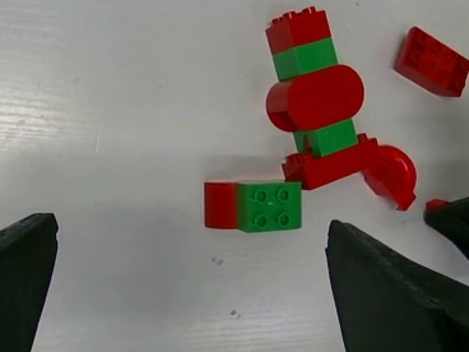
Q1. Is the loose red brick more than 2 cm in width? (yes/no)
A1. Yes.

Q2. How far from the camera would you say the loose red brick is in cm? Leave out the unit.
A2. 38.8

